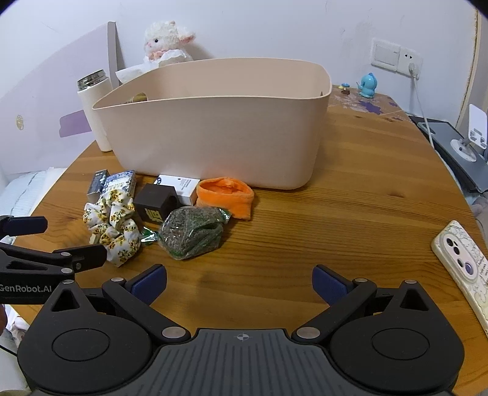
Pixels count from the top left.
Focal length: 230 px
Of the orange cloth near column 225, row 193 and the small blue figurine near column 367, row 85, the lower depth value goes to the orange cloth.
The distance from the camera to the floral scrunchie near column 112, row 225 is 8.2 inches.
A ruler laid along the orange cloth near column 225, row 193 would read about 2.4 inches.
The dark brown box near column 155, row 204 has a depth from the camera of 8.5 inches.
The beige plastic bin near column 213, row 130 appears at a camera distance of 8.0 inches.
